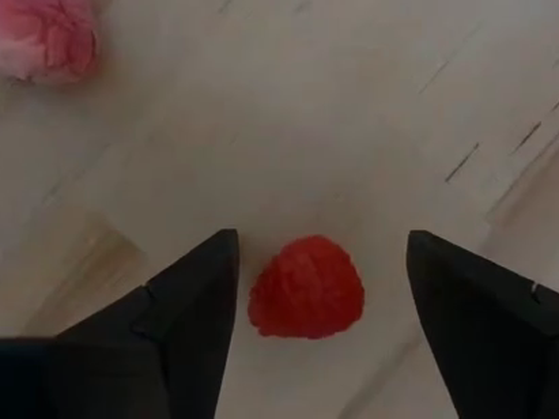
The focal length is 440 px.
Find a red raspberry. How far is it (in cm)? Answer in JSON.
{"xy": [308, 286], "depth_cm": 10.3}
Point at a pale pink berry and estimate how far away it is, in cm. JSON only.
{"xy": [27, 29], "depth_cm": 8.2}
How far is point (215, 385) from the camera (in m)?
0.085
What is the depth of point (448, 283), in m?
0.085
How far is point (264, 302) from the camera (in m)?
0.108
